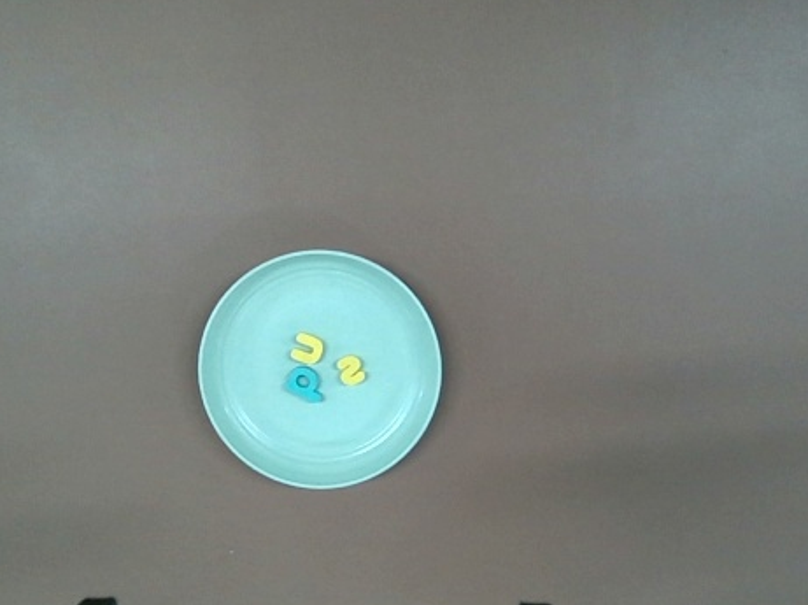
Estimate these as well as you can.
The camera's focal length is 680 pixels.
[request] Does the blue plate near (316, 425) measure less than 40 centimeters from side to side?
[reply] yes
